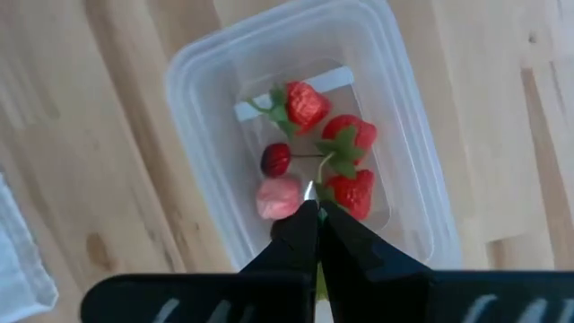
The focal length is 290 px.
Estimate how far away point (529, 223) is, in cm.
20.8
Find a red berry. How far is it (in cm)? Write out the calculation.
Position in the image: (275, 158)
Edges: (275, 144), (275, 176)
Size in the image = 176 − 144 = 32 px
Actual size ≈ 2.2 cm
Depth = focal length × actual size / size in the image = 290 × 2.2 / 32 = 19.9 cm
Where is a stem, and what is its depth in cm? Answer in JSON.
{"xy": [332, 153], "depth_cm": 18.5}
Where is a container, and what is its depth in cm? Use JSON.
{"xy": [329, 39], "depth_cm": 19.1}
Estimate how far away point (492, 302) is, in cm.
3.5
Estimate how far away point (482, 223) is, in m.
0.210
